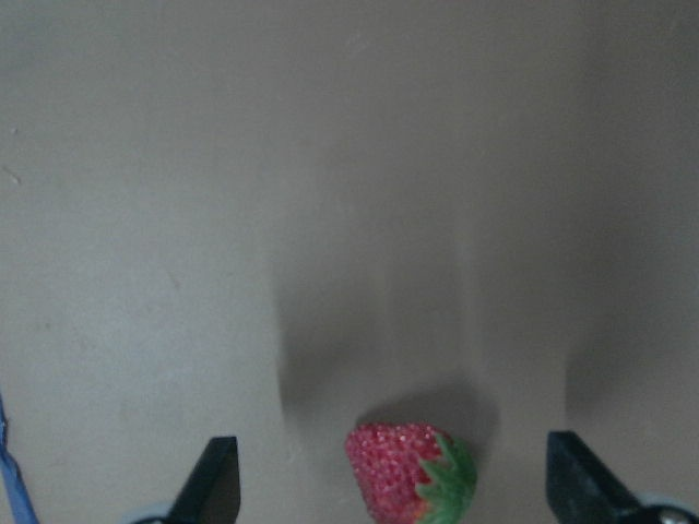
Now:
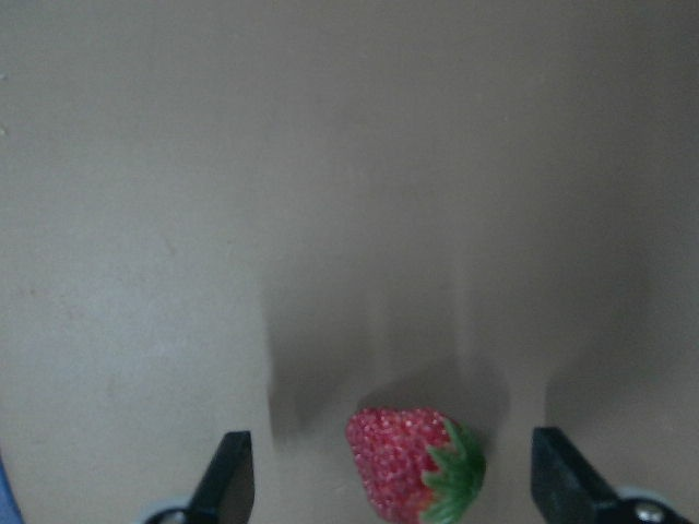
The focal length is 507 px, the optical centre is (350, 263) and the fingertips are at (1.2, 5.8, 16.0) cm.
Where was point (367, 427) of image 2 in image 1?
[364, 442]
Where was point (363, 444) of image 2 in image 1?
[361, 459]
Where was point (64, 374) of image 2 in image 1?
[80, 401]
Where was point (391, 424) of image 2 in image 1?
[386, 439]
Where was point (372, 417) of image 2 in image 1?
[369, 433]
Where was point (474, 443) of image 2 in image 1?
[465, 455]
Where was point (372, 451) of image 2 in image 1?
[370, 465]
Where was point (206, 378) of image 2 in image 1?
[213, 400]
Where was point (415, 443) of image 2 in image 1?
[409, 457]
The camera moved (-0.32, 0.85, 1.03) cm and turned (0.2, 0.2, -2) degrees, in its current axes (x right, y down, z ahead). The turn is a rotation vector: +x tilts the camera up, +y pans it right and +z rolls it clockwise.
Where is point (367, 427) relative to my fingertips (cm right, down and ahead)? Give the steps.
Same point in image 1: (364, 442)
Lens distortion: small
Corrected for the turn = (364, 442) rotated by (-0.2, -0.2, 2) degrees = (356, 444)
Parallax in y = 444 - 427 = 17 px
Pixels from centre = 444 - 263 = 181 px
Depth = (focal length × move down - pixels from centre × move ahead) / parallax = (507 × 0.85 - 181 × 1.03) / 17 = (430.95 - 186.43) / 17 = 244.52 / 17 = 14.4 cm
Right of the camera = (x - centre x) × depth / focal length = (367 - 350) × 14.4 / 507 = 0.5 cm
Down from the camera = (y - centre y) × depth / focal length = (427 - 263) × 14.4 / 507 = 4.7 cm
Offset = (right, down, depth) - fingertips = (0.5, 4.7, 14.4) - (1.2, 5.8, 16.0) = (-0.7, -1.1, -1.6) cm
If I closed now, would that point be between the fingertips? maybe
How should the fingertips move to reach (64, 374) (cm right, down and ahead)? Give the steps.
Same point in image 1: (80, 401)
Lens distortion: small
Corrected for the turn = (80, 401) rotated by (-0.2, -0.2, 2) degrees = (73, 394)
Parallax in y = 394 - 374 = 20 px
Pixels from centre = 394 - 263 = 131 px
Depth = (focal length × move down - pixels from centre × move ahead) / parallax = (507 × 0.85 - 131 × 1.03) / 20 = (430.95 - 134.93) / 20 = 296.02 / 20 = 14.8 cm
Right of the camera = (x - centre x) × depth / focal length = (64 - 350) × 14.8 / 507 = -8.3 cm
Down from the camera = (y - centre y) × depth / focal length = (374 - 263) × 14.8 / 507 = 3.2 cm
Offset = (right, down, depth) - fingertips = (-8.3, 3.2, 14.8) - (1.2, 5.8, 16.0) = (-9.5, -2.6, -1.2) cm
If I closed now, would that point be between the fingertips? no
